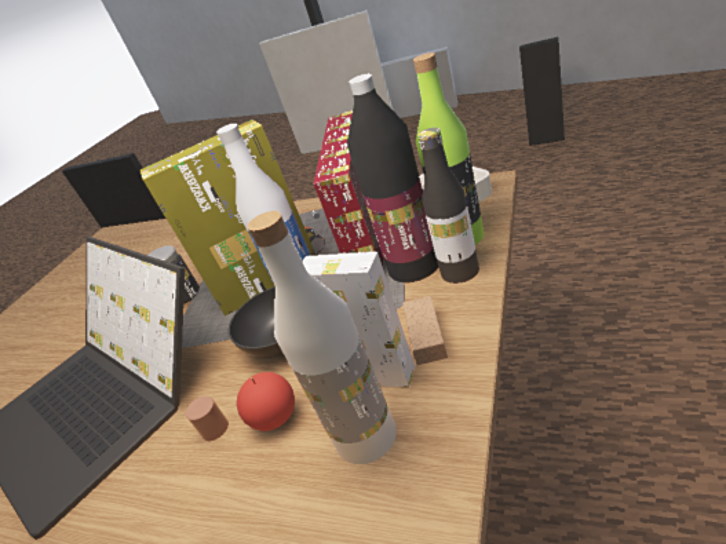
whether the cylinder at 207,417 is farther from the viewer than the laptop at 92,390
Return JSON. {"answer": false}
Could you estimate how far the bottle at 447,212 is from the camera (cm)? Return JSON. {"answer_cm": 68.9}
For the point at 254,411 and the point at 226,128, whose distance to the camera is larger? Return JSON. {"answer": "point at 226,128"}
Depth reading at the point at 475,152 (cm)? Return JSON. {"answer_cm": 252.7}
What's the camera's distance to the point at 426,324 (cm)? Return JSON. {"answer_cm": 66.3}
The point at 423,73: more than 39 cm from the lens or not? Return JSON. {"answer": true}
